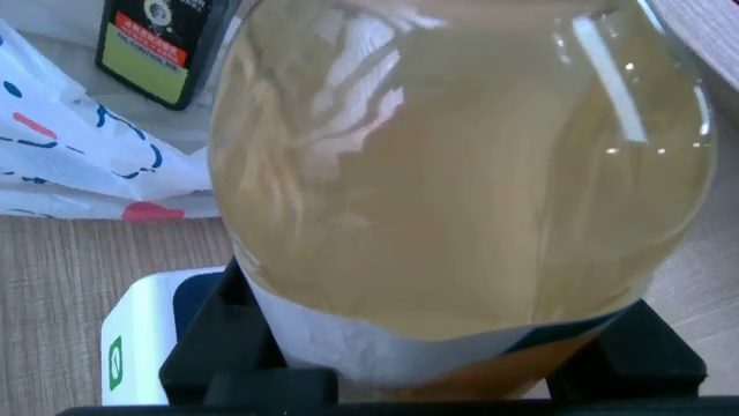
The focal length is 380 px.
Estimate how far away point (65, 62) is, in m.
0.230
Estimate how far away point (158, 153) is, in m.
0.145
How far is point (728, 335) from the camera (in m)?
0.325
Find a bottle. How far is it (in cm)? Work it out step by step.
Location: (159, 41)
Opposite edges: (96, 54), (216, 54)
Size in pixels = 216 − 96 = 120 px
Physical size ≈ 7.3 cm
Distance from the camera = focal length × physical size ÷ size in pixels = 380 × 7.3 ÷ 120 = 23.1 cm
